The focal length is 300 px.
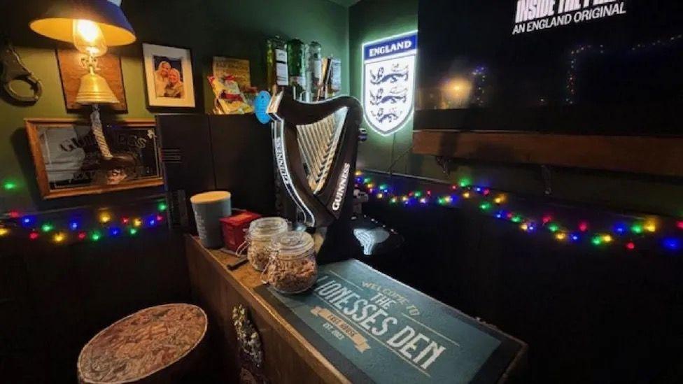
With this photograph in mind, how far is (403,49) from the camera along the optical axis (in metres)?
2.19

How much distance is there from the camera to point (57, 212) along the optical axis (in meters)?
1.58

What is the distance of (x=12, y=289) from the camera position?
58.7 inches

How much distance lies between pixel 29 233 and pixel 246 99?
1359mm

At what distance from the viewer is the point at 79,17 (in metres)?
1.18

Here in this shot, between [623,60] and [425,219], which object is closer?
[623,60]

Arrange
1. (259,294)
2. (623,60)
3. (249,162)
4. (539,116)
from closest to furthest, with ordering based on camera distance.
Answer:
(259,294) < (623,60) < (539,116) < (249,162)

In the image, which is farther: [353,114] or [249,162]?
[249,162]

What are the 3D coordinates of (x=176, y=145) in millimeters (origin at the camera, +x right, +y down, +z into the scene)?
(-789, -224, 1442)

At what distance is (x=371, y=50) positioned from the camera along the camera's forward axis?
2420 millimetres

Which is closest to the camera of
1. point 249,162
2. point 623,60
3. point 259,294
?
point 259,294

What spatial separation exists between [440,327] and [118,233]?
1830mm

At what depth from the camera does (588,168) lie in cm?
138

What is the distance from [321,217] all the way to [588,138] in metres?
1.17

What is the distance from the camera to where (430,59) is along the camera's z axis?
182cm

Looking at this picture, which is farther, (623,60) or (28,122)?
(28,122)

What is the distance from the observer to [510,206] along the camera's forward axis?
5.61ft

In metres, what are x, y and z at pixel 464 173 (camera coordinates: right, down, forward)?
(0.79, -0.12, 1.95)

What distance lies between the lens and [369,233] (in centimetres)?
154

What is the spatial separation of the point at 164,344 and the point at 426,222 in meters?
1.68

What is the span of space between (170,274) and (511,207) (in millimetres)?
2125

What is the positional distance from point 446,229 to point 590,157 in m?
0.92

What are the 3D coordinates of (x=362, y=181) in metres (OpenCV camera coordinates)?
(0.18, -0.09, 2.67)
